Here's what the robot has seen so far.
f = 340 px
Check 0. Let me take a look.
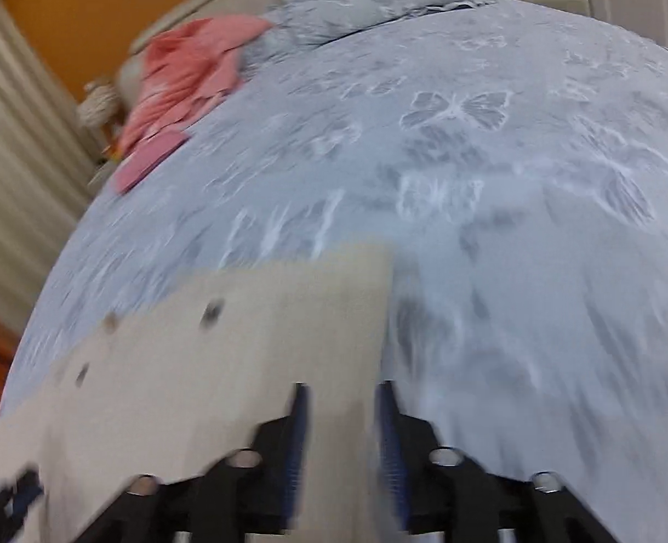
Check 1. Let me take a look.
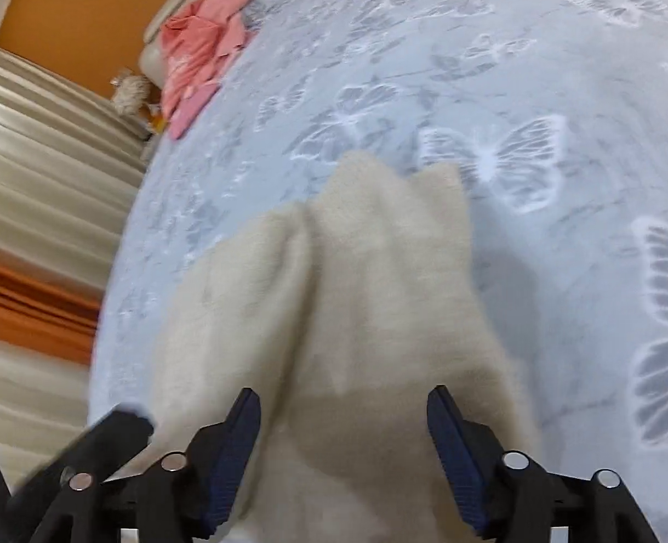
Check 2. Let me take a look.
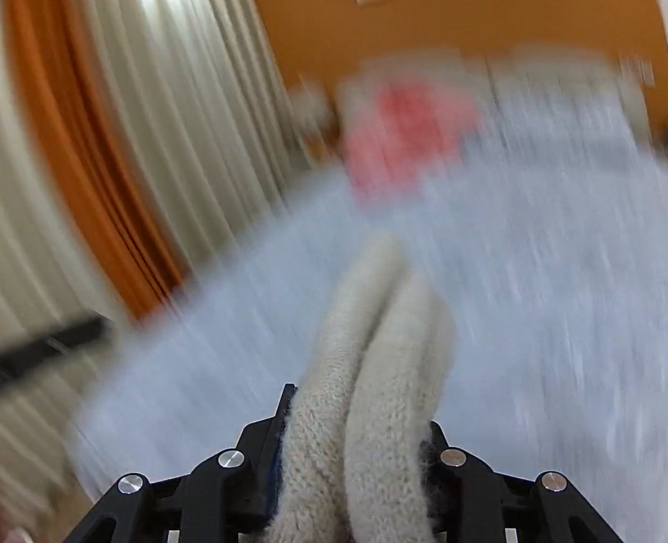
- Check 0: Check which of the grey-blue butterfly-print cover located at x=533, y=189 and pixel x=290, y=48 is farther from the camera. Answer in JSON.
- {"estimate": "pixel x=290, y=48"}
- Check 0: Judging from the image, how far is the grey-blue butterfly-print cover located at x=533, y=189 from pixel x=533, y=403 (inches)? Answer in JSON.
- {"estimate_in": 7.0}
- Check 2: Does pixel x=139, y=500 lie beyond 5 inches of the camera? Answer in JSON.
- {"estimate": false}
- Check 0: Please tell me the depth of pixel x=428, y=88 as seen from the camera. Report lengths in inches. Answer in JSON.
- {"estimate_in": 17.2}
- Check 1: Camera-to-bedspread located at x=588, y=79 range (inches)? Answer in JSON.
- {"estimate_in": 6.5}
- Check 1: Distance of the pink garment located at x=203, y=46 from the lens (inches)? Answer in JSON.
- {"estimate_in": 44.6}
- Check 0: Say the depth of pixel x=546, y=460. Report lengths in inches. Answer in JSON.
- {"estimate_in": 5.0}
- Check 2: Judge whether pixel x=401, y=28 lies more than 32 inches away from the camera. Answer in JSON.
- {"estimate": true}
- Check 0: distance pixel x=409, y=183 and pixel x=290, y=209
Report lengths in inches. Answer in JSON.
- {"estimate_in": 5.0}
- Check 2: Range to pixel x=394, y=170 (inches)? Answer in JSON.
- {"estimate_in": 50.8}
